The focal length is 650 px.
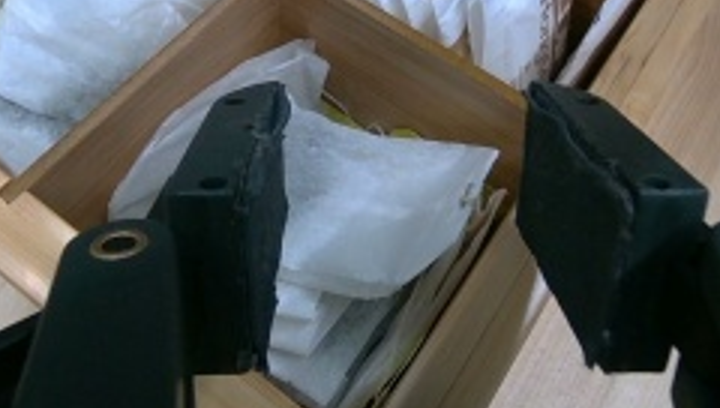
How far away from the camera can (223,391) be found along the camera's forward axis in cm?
9.6

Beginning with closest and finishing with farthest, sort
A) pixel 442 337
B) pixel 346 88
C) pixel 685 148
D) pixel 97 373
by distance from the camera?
pixel 97 373 → pixel 442 337 → pixel 346 88 → pixel 685 148

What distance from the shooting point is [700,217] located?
72 mm

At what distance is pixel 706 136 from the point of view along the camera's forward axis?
21.4 cm

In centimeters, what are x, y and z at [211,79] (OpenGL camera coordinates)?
(-3.1, 2.6, -13.4)

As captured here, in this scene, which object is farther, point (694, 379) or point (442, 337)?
point (442, 337)

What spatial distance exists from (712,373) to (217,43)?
10.3 centimetres

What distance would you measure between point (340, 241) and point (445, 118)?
0.120 feet

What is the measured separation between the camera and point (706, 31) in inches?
9.20

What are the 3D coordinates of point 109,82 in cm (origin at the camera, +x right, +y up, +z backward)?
(-5.4, 2.6, -13.9)

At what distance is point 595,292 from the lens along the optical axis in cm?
8.0

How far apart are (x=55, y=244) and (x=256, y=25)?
0.204 feet

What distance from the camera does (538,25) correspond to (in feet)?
0.51

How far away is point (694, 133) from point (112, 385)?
209 mm

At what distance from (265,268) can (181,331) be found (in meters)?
0.03

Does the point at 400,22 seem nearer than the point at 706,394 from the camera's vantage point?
No

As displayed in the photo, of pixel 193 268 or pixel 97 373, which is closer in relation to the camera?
pixel 97 373

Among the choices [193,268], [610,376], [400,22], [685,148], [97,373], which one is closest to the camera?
[97,373]

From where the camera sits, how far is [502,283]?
10.9cm

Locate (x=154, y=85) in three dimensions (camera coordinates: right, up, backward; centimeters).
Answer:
(-3.9, 2.2, -12.1)

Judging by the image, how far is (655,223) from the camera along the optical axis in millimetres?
72

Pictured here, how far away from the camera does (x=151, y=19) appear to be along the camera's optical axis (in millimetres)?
136
